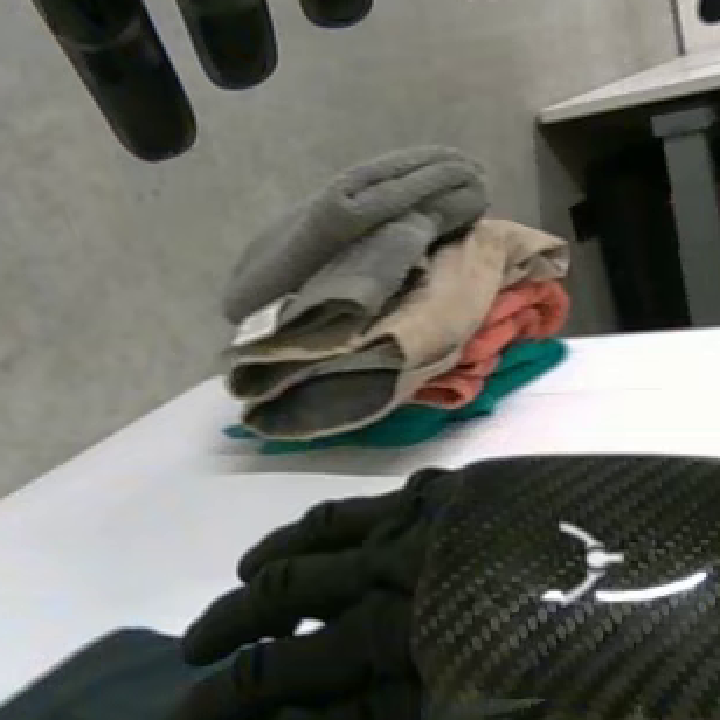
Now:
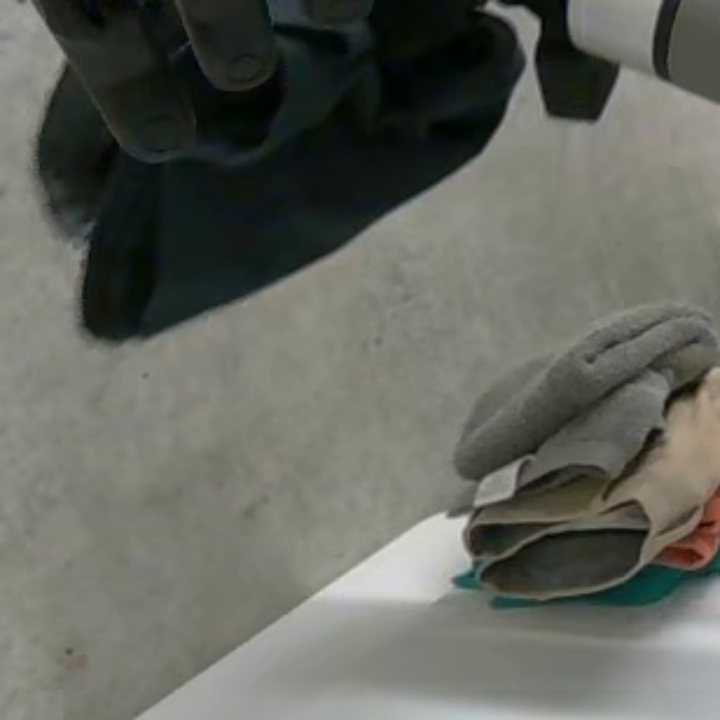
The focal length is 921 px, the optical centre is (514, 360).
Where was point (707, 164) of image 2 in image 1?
[520, 42]
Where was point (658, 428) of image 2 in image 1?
[419, 268]
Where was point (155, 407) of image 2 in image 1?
out of view
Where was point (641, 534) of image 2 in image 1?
[398, 370]
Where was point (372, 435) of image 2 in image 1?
[149, 291]
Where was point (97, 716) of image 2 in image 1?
out of view
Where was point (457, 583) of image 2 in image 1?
[228, 433]
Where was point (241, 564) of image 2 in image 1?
out of view
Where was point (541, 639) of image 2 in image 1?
[304, 479]
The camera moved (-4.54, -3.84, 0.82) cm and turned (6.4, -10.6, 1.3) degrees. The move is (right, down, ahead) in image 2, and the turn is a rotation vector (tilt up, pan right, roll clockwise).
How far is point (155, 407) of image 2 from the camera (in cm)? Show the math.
In image 1: out of view, so can't triangulate
Depth ≈ 81.1 cm
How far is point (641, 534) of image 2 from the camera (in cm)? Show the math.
In image 1: (398, 370)
Lens distortion: small
Corrected for the turn = (398, 370) rotated by (-6.4, 10.6, -1.3) degrees = (570, 474)
Disparity in x = 570 - 641 = -71 px
Pixels from centre = 570 - 514 = 56 px
Depth = (focal length × move right - pixels from centre × move ahead) / disparity = (921 × (-4.54) - 56 × 0.82) / (-71) = (-4181.34 - 45.92) / (-71) = -4227.26 / (-71) = 59.5 cm
